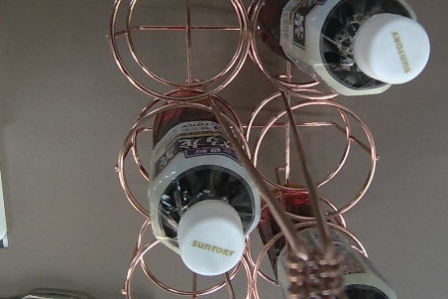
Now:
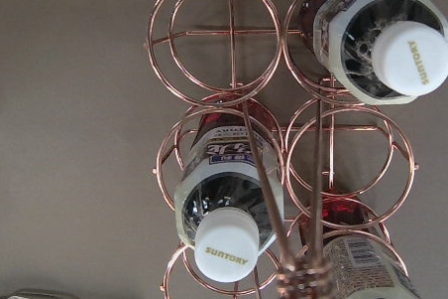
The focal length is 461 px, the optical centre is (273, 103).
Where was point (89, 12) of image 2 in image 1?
[100, 22]
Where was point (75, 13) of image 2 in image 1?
[86, 23]
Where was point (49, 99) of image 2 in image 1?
[61, 106]
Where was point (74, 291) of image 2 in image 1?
[87, 289]
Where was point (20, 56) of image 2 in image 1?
[33, 64]
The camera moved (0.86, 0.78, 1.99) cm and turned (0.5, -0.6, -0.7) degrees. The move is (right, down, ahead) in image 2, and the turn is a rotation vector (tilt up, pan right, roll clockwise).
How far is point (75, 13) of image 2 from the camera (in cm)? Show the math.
Match in image 1: (86, 23)
Lens distortion: small
Without the rotation = (86, 23) rotated by (-0.5, 0.6, 0.7) degrees = (93, 25)
Parallax in x = 93 - 75 = 18 px
Pixels from centre = 93 - 273 = -180 px
Depth = (focal length * move right - pixels from centre * move ahead) / parallax = (461 * 0.86 - (-180) * 1.99) / 18 = (396.46 - (-358.2)) / 18 = 754.66 / 18 = 41.9 cm
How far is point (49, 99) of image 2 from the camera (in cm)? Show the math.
Match in image 1: (61, 106)
Lens distortion: small
Without the rotation = (61, 106) rotated by (-0.5, 0.6, 0.7) degrees = (67, 107)
Parallax in x = 67 - 49 = 18 px
Pixels from centre = 67 - 273 = -206 px
Depth = (focal length * move right - pixels from centre * move ahead) / parallax = (461 * 0.86 - (-206) * 1.99) / 18 = (396.46 - (-409.94)) / 18 = 806.4 / 18 = 44.8 cm
